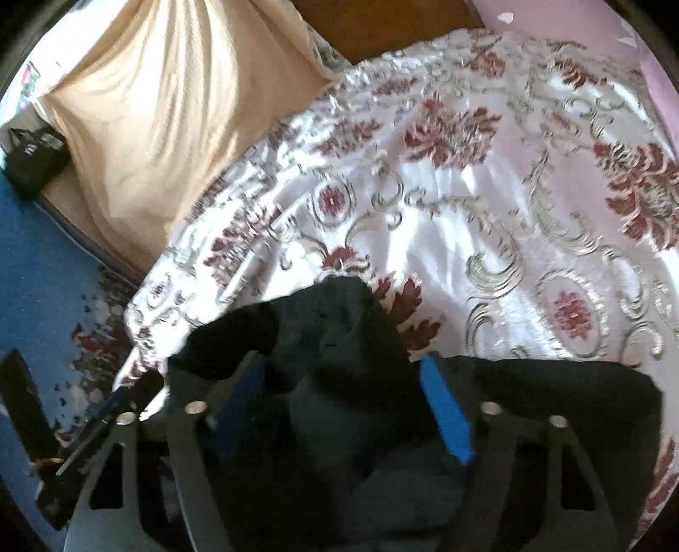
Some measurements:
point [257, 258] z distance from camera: 31.1 cm
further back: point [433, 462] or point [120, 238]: point [120, 238]
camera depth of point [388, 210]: 26.7 cm
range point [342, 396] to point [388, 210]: 20.3 cm
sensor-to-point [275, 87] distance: 69.5 cm
